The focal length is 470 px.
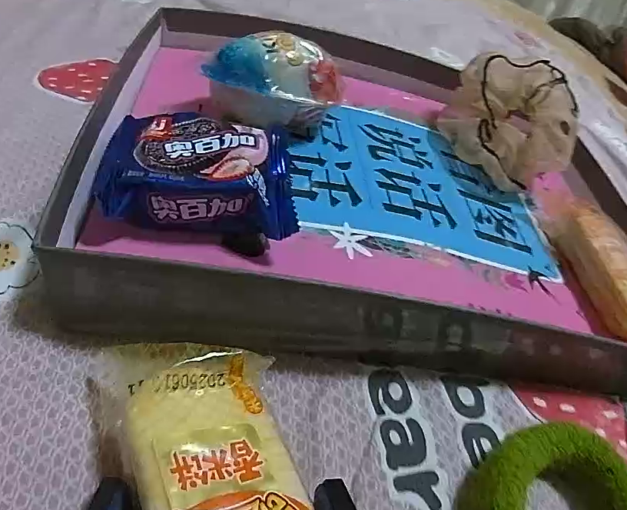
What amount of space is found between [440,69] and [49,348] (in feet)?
1.02

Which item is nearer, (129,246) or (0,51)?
(129,246)

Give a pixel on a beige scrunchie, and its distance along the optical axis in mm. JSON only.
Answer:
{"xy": [512, 115], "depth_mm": 272}

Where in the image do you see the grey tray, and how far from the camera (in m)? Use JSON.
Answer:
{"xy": [235, 303], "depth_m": 0.138}

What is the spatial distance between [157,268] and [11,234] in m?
0.07

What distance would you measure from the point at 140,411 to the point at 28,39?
296 millimetres

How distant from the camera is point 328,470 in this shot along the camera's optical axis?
12.8 cm

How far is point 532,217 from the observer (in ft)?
0.87

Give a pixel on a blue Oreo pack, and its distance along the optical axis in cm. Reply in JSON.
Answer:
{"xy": [193, 180], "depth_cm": 16.1}

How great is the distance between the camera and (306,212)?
20.2 cm

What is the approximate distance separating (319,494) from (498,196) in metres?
0.22

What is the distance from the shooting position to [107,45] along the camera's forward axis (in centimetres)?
27.6

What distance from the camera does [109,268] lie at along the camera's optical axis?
0.408 ft

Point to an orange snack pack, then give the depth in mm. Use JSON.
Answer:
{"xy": [612, 272], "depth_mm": 211}

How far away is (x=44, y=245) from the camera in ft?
0.41

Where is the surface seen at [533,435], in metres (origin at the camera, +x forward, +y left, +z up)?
(0.138, -0.076, -0.054)

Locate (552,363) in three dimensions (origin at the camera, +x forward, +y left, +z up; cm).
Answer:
(17.1, -9.7, -3.7)

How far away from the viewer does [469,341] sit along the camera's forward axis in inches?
6.23

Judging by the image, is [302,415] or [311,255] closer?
[302,415]

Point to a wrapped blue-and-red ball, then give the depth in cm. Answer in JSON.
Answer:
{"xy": [273, 76], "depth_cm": 21.1}

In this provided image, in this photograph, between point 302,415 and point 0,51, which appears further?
point 0,51

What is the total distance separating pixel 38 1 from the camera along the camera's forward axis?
0.32 metres
